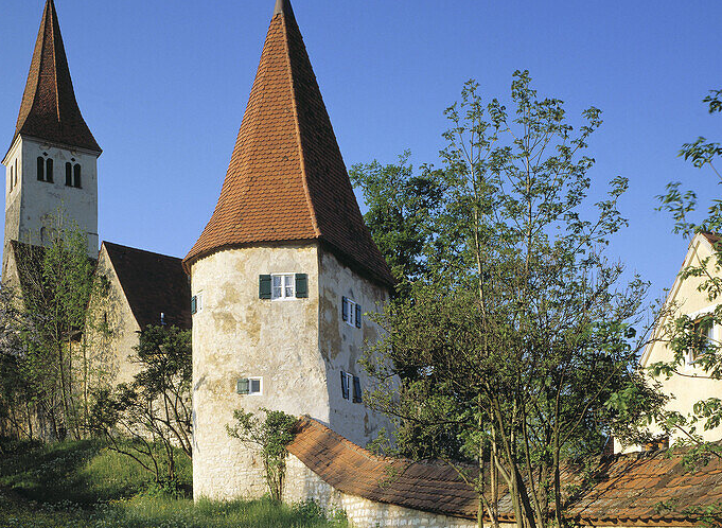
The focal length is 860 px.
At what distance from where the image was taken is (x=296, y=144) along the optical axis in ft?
73.5

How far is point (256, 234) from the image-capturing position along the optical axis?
68.3 feet

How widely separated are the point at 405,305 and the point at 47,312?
90.9 ft

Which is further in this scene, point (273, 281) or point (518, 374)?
point (273, 281)

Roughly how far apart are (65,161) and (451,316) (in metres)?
42.5

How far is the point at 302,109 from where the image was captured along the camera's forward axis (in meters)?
23.3

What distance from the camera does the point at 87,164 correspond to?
49.5 metres

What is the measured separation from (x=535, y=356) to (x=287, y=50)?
16078 mm

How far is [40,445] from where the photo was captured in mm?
33906

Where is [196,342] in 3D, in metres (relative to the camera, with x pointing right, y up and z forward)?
(-4.08, -1.97, 21.31)

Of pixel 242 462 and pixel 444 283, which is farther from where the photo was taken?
pixel 242 462

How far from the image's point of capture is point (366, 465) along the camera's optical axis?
15.6 metres

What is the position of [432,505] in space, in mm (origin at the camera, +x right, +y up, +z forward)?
(1012, -3433, 12132)

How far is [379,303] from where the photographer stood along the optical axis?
2417 cm

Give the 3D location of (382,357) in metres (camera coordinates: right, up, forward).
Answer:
(0.32, -1.43, 13.11)

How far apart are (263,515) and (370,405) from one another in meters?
6.28

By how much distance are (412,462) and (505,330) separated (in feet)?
15.2

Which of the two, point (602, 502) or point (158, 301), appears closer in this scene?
point (602, 502)

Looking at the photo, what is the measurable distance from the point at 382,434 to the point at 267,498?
7.59m

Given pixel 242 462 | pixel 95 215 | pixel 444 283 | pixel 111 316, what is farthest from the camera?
pixel 95 215

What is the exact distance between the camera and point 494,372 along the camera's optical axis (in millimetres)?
10296

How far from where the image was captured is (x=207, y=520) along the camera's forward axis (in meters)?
17.2

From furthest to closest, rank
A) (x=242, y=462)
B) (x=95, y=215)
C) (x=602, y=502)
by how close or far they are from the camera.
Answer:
(x=95, y=215) > (x=242, y=462) > (x=602, y=502)
